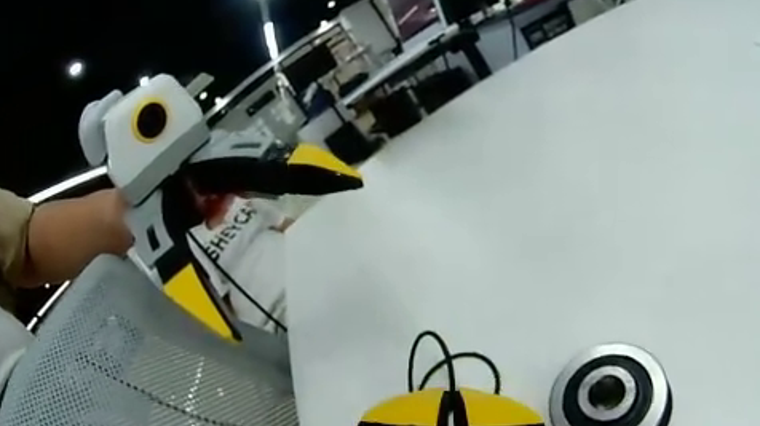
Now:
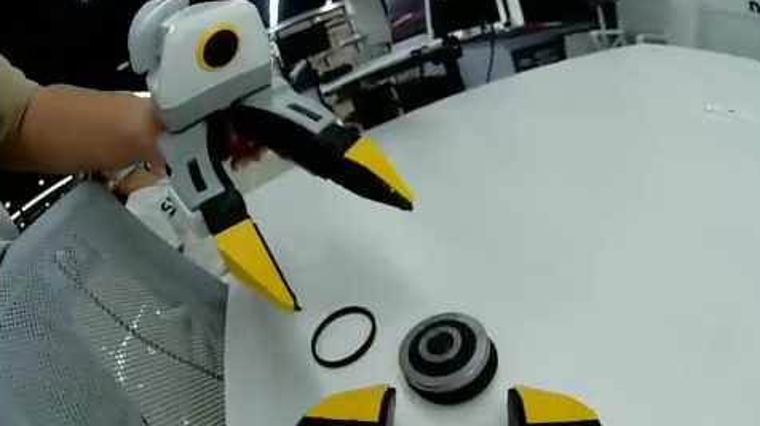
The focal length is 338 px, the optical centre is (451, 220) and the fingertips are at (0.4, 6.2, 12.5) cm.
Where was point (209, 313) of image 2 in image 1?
[275, 374]
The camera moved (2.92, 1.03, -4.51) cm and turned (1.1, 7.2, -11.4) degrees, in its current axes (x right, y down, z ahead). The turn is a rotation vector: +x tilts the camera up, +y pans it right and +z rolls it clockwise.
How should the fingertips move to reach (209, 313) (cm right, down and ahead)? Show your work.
Match in image 1: (275, 374)
Lens distortion: noticeable, but triangulation still works here
Corrected for the turn = (275, 374) rotated by (-1.1, -7.2, 11.4) degrees = (184, 349)
Shift in y = 349 − 313 = 36 px
Pixels from centre = 349 − 220 = 129 px
Depth = (focal length × move down − pixels from centre × move ahead) / shift = (338 × 1.03 − 129 × (-4.51)) / 36 = (348.14 − (-581.79)) / 36 = 929.93 / 36 = 25.8 cm
Right of the camera ≈ -23.4 cm
Down from the camera ≈ 9.0 cm
From the fingertips = (right, down, depth) − fingertips = (-23.4, 9.0, 25.8) − (0.4, 6.2, 12.5) = (-23.8, 2.8, 13.3) cm
Between the fingers? no
